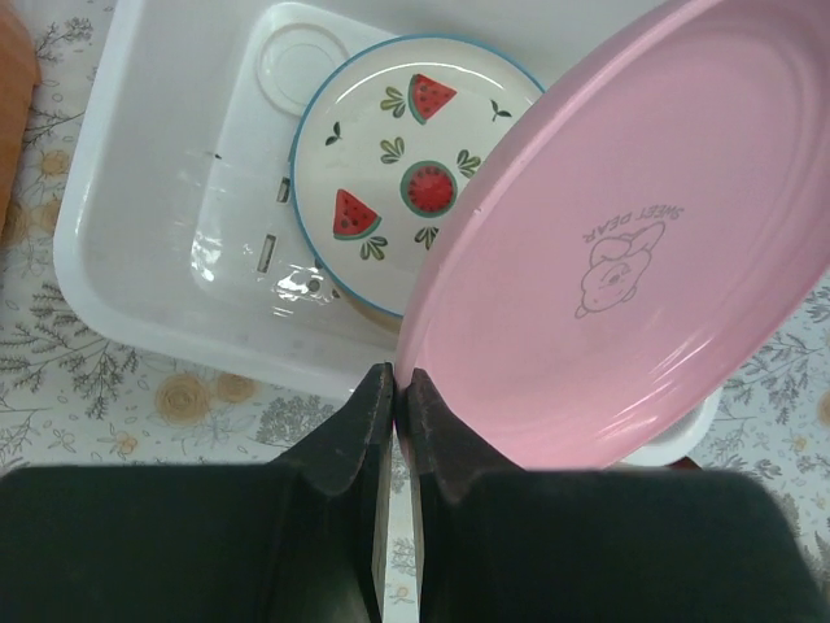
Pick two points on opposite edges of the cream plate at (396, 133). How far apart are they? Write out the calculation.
True size ≈ 18.4 cm
Opposite edges: (322, 262), (462, 40)
Apparent size = √((462 − 322)² + (262 − 40)²) = 262 px
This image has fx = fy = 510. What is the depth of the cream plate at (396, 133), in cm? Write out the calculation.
Distance = focal length × true size ÷ apparent size = 510 × 18.4 ÷ 262 = 35.8 cm
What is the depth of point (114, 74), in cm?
22.5
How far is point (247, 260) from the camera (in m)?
0.370
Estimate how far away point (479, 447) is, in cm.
8.7
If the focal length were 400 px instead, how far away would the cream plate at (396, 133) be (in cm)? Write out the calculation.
Distance = focal length × true size ÷ apparent size = 400 × 18.4 ÷ 262 = 28.1 cm
